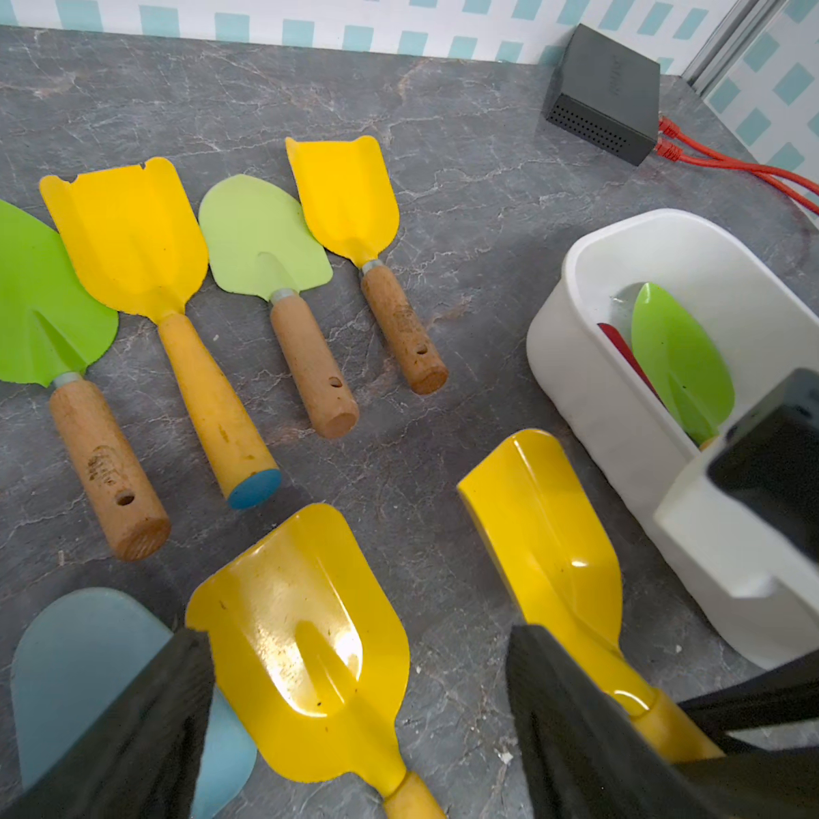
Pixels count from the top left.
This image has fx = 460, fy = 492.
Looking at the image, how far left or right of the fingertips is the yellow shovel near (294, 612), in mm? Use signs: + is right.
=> -24
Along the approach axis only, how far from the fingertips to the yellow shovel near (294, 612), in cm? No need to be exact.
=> 7
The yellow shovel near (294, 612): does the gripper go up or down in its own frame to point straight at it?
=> down
